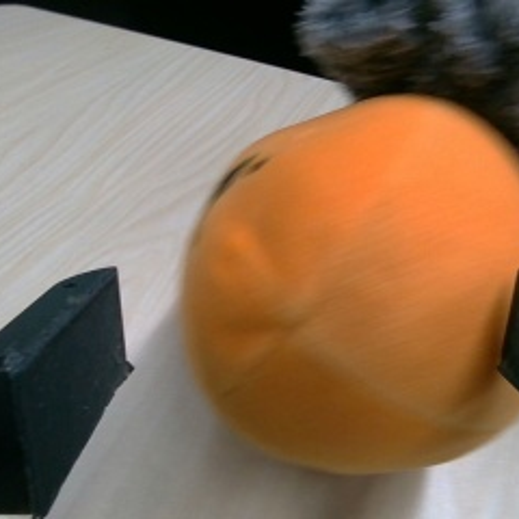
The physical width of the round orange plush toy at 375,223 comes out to 6.9 centimeters.
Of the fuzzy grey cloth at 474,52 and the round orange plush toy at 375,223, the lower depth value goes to the round orange plush toy.
